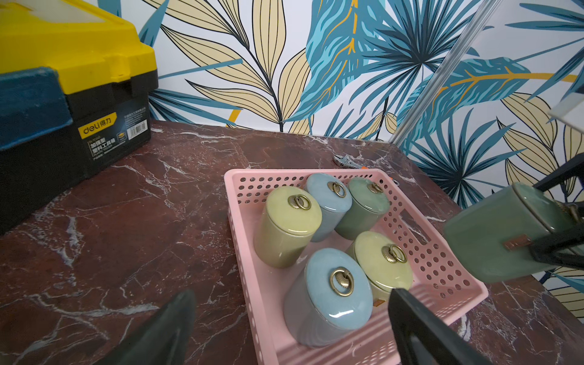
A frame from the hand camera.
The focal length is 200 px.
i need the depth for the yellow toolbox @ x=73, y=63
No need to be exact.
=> 22 centimetres
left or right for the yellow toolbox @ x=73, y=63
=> left
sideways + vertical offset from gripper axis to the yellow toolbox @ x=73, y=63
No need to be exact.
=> left 23 centimetres, up 10 centimetres
